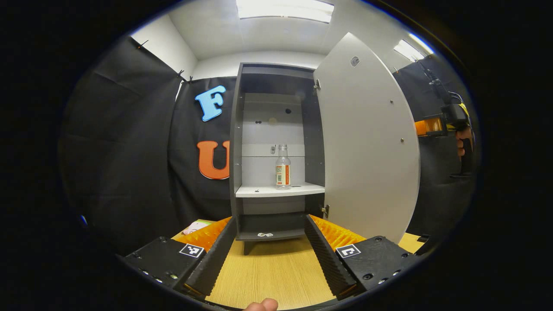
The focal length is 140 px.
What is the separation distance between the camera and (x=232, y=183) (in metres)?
0.43

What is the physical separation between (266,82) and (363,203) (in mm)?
712

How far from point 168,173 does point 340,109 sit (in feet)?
3.58

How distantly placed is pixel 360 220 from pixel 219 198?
80.4 centimetres

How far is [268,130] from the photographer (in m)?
0.77

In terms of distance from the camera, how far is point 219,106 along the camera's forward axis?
0.97m

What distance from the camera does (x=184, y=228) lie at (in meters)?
0.75

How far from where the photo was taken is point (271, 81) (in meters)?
0.61

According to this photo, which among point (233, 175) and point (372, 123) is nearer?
point (372, 123)

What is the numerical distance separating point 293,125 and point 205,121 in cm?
65.4

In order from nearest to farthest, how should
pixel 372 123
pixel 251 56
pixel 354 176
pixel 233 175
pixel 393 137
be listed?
pixel 393 137
pixel 372 123
pixel 354 176
pixel 233 175
pixel 251 56

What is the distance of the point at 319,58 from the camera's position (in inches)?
68.37

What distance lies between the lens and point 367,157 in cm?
29.6

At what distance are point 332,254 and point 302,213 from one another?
62.4 centimetres

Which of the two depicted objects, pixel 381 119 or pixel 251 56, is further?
pixel 251 56

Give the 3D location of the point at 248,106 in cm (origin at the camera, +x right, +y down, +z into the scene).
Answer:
(-15.8, -32.3, 75.9)

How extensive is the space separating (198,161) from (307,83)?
870 mm

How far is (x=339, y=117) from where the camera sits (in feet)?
1.34

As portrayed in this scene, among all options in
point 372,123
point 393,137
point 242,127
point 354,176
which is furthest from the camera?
point 242,127

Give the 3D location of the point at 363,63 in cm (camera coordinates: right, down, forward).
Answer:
(24.4, -28.7, 24.1)

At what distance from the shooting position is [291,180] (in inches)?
29.74

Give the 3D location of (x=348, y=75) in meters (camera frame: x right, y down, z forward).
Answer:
(0.230, -0.280, 0.319)
